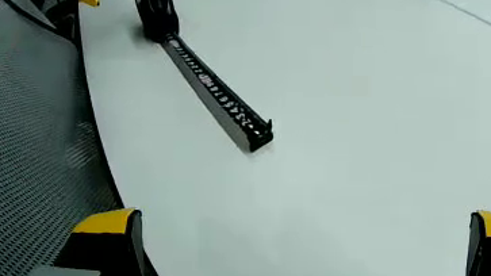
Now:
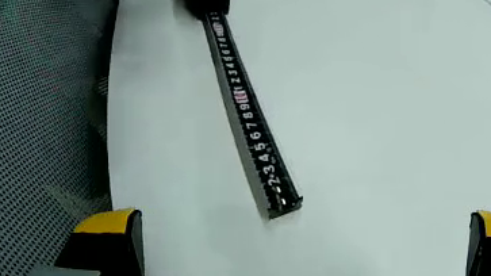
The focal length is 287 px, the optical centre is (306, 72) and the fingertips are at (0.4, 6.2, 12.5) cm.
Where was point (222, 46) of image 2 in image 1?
[184, 56]
